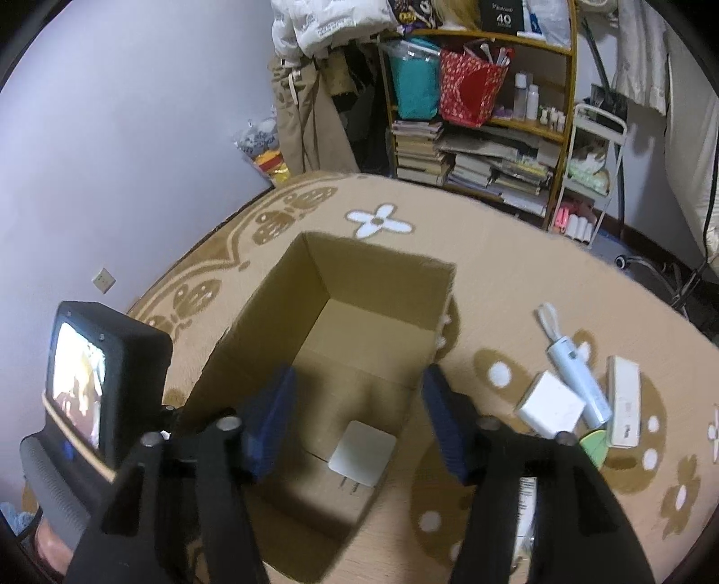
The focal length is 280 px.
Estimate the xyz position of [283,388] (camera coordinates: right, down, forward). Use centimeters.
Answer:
(-2.7, 3.3, 9.5)

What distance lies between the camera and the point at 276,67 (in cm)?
78.4

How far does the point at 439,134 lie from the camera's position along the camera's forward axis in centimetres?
89.2

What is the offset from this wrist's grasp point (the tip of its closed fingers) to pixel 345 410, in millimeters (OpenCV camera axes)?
(-14, 73, 126)

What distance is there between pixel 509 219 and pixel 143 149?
1256mm

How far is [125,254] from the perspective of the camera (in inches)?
34.09

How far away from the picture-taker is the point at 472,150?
87.0 cm

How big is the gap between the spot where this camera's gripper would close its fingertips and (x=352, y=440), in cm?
12.4

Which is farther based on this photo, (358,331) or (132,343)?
(358,331)

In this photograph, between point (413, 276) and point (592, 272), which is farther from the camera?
point (592, 272)

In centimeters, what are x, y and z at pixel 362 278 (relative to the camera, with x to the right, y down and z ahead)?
(0.4, -2.0, 26.8)

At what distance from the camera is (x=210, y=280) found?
0.417 metres

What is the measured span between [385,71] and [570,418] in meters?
1.116

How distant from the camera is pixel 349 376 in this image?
0.905 ft

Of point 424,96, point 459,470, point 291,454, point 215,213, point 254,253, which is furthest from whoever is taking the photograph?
point 215,213

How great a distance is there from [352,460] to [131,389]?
186 mm

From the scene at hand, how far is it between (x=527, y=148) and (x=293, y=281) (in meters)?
1.030

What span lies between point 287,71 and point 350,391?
3.700 feet

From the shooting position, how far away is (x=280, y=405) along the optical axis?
0.089m

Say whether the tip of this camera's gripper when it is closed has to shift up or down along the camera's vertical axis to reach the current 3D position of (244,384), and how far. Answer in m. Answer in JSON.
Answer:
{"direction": "down", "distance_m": 0.040}

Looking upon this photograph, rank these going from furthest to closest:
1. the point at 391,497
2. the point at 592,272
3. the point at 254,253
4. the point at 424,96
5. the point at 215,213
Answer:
the point at 215,213 > the point at 424,96 > the point at 254,253 > the point at 592,272 > the point at 391,497

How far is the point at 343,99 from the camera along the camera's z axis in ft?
3.108

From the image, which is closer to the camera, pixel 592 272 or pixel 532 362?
pixel 532 362

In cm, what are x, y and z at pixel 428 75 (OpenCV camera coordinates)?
(23.3, -73.5, 67.2)

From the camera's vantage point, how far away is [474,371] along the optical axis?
0.260 m

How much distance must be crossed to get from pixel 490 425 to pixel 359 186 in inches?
20.10

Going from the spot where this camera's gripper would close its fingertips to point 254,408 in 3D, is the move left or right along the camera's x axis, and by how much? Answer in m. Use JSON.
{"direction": "left", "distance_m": 0.036}
